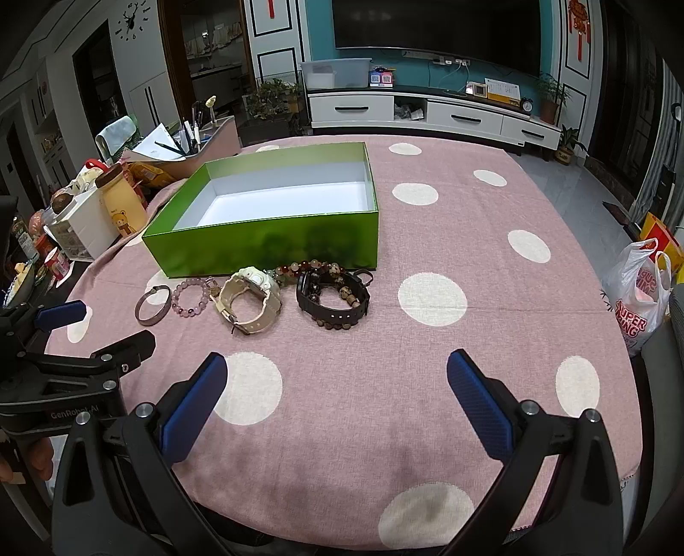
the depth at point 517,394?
17.4 cm
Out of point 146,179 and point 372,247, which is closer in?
point 372,247
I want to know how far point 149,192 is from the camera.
47.1 cm
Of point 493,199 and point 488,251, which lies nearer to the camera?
point 488,251
